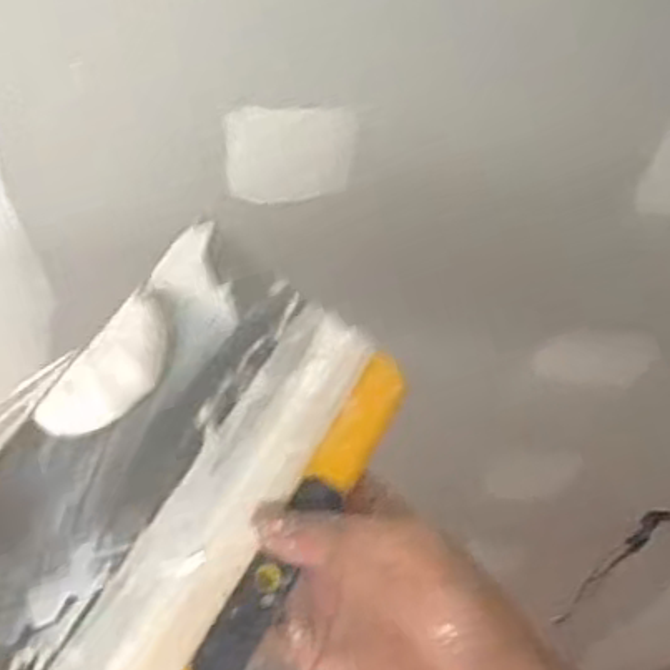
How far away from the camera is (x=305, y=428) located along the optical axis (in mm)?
417

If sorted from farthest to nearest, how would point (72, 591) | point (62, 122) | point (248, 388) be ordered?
1. point (62, 122)
2. point (248, 388)
3. point (72, 591)

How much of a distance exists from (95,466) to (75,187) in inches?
29.38

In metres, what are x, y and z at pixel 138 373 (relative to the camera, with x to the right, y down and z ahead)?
(-0.078, 0.015, 0.392)

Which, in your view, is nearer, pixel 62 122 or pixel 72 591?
pixel 72 591

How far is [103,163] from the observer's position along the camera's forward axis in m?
1.073

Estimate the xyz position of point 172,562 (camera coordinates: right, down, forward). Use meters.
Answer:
(-0.062, 0.087, 0.374)

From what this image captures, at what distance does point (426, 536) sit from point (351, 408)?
6.7 centimetres

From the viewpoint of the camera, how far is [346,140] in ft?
3.096

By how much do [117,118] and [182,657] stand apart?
794 millimetres

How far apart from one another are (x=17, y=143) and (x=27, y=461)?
28.49 inches

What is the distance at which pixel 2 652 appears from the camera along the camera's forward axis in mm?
334

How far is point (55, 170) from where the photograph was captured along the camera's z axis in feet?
3.439

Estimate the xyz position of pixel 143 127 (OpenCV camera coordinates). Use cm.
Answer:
(-20.5, -22.1, 106.9)

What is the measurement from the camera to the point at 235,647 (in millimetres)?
369

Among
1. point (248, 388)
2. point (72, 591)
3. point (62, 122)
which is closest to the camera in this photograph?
point (72, 591)

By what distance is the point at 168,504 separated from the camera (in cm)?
38.5

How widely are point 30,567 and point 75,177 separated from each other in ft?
2.538

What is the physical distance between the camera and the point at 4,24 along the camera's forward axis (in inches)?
37.25

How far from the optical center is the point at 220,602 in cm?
36.8

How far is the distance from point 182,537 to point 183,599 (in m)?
0.026

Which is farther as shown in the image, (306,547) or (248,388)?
(248,388)
